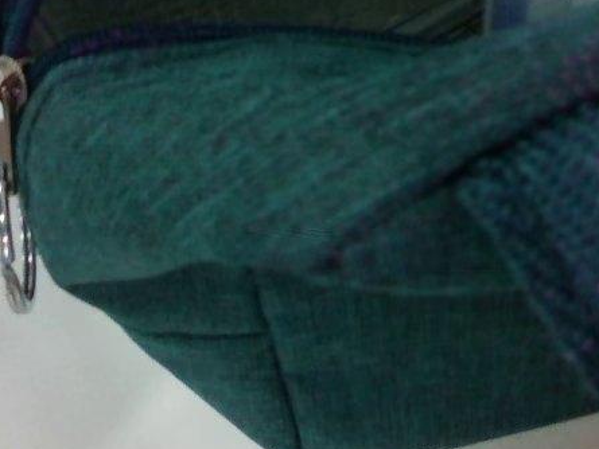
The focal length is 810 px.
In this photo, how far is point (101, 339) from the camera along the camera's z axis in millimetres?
293

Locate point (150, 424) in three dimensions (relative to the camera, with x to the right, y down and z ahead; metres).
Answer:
(-0.050, 0.066, 0.276)

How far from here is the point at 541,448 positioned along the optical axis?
24.5 cm

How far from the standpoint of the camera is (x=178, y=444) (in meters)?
0.27

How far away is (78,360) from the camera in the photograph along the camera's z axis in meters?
0.29

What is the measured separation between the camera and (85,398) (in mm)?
285

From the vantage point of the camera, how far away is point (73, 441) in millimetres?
280

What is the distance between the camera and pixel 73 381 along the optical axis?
0.29 meters

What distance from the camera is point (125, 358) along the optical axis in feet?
0.95

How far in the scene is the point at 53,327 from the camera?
0.982 feet
